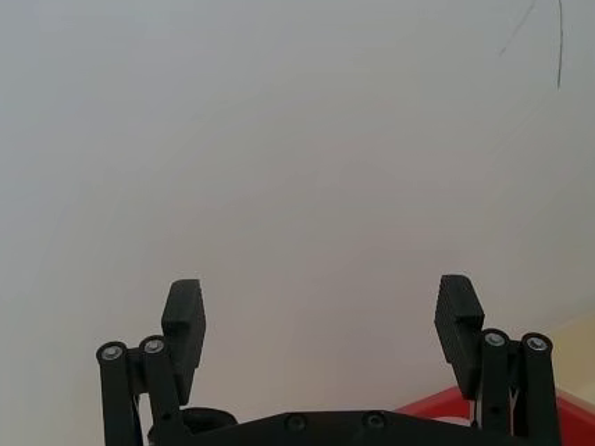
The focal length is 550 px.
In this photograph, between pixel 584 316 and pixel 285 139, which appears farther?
pixel 584 316

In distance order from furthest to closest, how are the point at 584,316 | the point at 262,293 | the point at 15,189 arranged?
the point at 584,316 > the point at 262,293 > the point at 15,189

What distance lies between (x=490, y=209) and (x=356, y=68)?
0.658ft

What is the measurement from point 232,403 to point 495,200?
1.049ft

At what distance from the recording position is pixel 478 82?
0.51 metres

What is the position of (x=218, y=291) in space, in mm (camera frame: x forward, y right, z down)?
(468, -67, 58)

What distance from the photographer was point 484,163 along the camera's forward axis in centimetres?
52.8

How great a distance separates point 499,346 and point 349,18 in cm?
36.2

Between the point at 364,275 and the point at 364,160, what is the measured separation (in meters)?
0.11

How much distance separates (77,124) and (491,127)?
1.203 ft

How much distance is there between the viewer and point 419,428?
0.12 meters

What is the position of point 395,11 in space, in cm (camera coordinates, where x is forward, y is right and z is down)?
(46.3, 8.3, -17.8)

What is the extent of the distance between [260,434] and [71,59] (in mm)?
348

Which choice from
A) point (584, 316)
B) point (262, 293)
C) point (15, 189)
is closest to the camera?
point (15, 189)

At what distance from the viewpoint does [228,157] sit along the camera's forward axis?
44.0cm

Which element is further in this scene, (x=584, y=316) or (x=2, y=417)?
(x=584, y=316)

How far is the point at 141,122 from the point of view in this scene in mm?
412

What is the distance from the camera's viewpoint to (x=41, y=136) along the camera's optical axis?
0.39 m

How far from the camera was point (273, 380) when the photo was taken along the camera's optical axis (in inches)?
19.77

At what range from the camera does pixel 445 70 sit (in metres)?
0.49

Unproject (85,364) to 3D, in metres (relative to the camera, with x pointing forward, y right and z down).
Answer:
(0.435, -0.169, 0.113)

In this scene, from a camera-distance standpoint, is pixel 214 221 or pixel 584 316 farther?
pixel 584 316

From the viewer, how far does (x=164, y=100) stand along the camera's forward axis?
1.358 feet
